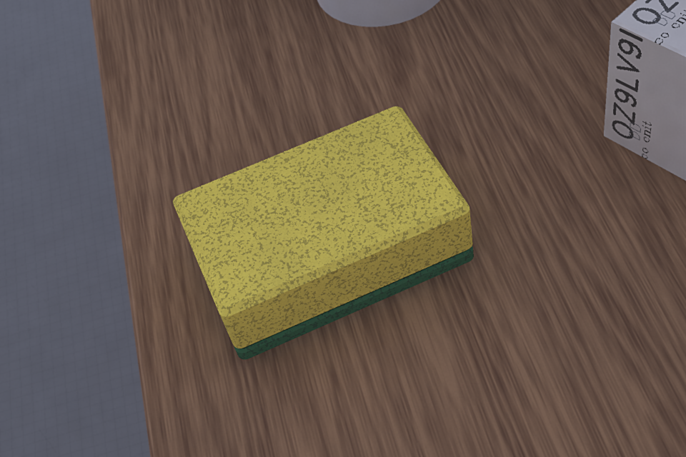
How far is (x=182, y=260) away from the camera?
36.9 cm

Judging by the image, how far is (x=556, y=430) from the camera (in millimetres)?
306

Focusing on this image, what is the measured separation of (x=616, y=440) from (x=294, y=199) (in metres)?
0.13

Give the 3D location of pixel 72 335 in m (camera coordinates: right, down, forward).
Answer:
(-0.308, 0.122, 1.168)

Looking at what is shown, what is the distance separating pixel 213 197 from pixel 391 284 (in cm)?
6.7

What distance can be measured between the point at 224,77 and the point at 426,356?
0.16 m

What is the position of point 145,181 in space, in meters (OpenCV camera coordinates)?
(-0.076, -0.018, 0.396)

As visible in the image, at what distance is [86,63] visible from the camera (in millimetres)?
1466

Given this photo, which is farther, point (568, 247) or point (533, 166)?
point (533, 166)

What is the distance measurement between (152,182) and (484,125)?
0.423 ft

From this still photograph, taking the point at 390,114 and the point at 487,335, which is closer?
the point at 487,335

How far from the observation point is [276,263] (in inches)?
12.79

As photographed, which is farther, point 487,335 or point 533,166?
point 533,166

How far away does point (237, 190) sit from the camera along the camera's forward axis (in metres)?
0.35

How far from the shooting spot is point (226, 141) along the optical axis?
403 millimetres

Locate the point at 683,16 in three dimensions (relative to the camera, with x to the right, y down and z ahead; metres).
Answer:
(0.109, -0.068, 0.328)

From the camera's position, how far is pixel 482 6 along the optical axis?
0.43 metres

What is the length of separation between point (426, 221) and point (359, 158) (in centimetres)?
3.7

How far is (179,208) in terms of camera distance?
34.7 centimetres

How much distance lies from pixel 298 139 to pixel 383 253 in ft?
0.29

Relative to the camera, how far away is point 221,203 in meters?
0.34
